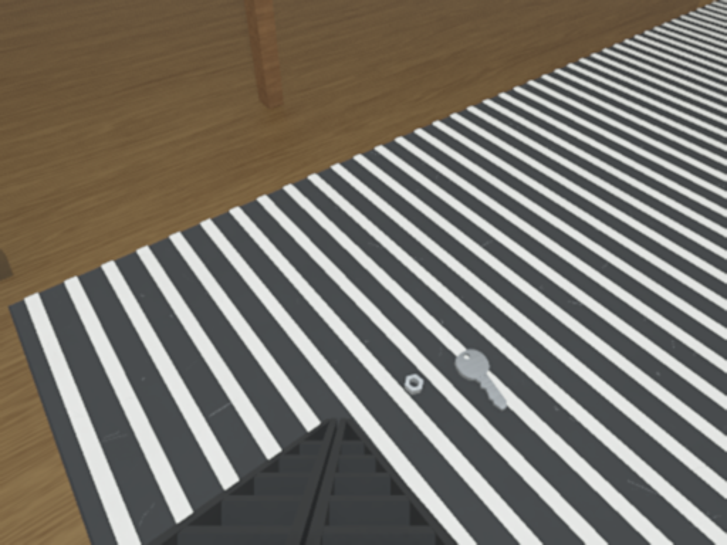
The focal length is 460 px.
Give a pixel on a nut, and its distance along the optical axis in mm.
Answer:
(413, 389), 274 mm

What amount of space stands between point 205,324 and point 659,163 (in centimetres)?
43.3

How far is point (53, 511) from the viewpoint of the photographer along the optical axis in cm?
99.5

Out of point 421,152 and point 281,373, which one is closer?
point 281,373

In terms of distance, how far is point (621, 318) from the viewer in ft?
1.047

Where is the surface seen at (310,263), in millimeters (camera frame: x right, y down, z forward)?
(-40, -7, 346)

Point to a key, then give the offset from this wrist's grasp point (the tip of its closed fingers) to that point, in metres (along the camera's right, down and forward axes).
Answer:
(479, 373), offset (0.079, 0.006, 0.132)

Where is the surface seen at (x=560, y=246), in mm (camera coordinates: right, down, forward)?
(155, -21, 365)

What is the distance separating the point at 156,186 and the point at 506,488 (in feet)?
5.783

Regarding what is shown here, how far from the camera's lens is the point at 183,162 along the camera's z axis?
1.831m

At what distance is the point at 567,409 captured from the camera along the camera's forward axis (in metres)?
0.274

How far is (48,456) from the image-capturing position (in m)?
1.071

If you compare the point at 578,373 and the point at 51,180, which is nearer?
the point at 578,373

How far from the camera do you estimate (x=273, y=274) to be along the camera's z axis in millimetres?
338

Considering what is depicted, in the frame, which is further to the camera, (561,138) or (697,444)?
(561,138)

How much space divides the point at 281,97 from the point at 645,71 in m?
1.784

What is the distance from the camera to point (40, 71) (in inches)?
90.37

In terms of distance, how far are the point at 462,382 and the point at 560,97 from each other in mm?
393

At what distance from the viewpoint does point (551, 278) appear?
13.46 inches
